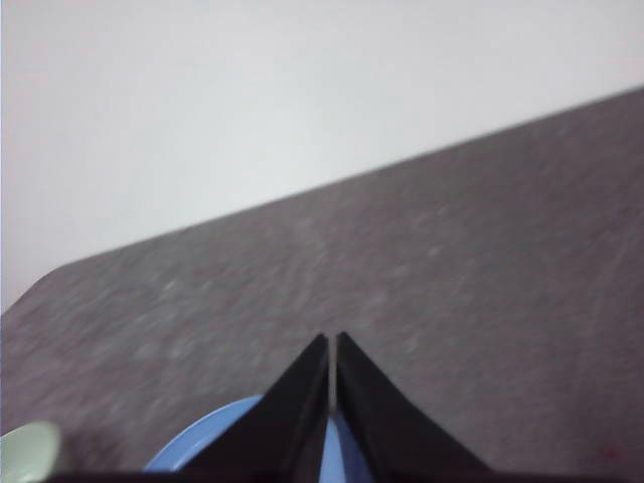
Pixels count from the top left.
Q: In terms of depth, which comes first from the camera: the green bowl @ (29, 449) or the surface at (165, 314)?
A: The green bowl @ (29, 449).
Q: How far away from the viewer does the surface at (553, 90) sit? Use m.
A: 0.663 m.
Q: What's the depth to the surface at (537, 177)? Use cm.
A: 55.6 cm.
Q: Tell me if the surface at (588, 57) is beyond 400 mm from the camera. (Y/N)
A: Y.
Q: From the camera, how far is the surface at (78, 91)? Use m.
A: 0.767 m.
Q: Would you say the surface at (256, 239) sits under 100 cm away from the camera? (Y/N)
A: Y.
